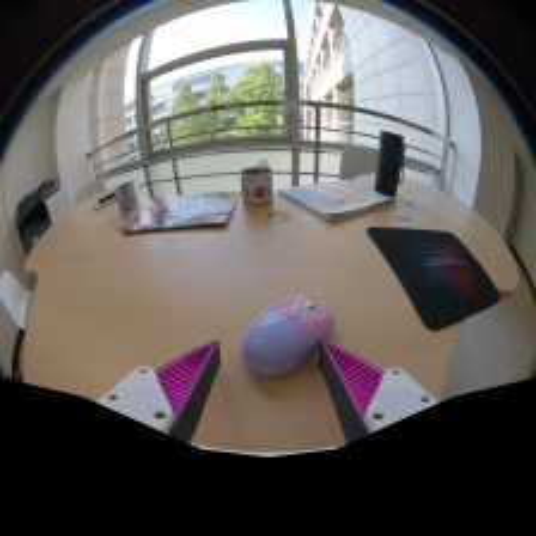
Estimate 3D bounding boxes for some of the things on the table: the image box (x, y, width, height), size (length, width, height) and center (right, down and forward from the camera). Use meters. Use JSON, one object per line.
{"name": "purple computer mouse", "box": [242, 294, 93, 82], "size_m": [0.087, 0.056, 0.042], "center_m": [0.018, 0.067, 0.190]}

